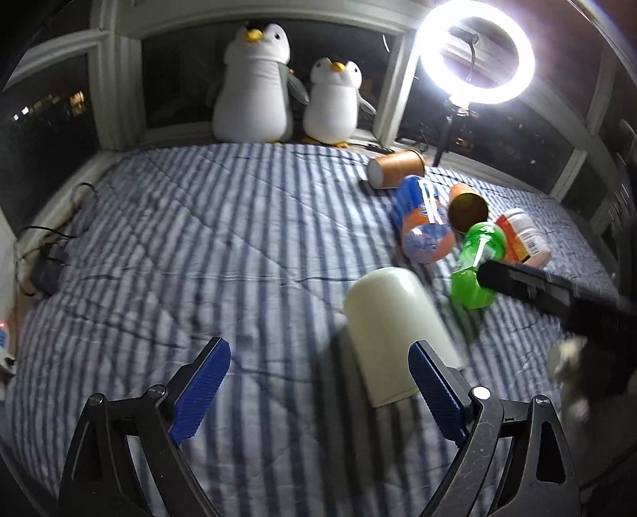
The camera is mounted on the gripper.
The spot at pixel (x=464, y=111) is at a depth of 43.2 cm.
Between the spot at pixel (x=271, y=401) and the spot at pixel (x=519, y=372), the distance is 28.6 cm.
The spot at pixel (x=338, y=289) lies at roughly 25.4 cm from the camera.
Measured in 3D, the distance from the spot at pixel (x=141, y=379) to the spot at pixel (x=338, y=289) is 21.6 cm.
From the viewpoint of this photo, the spot at pixel (x=519, y=372) is 20.6 cm away.
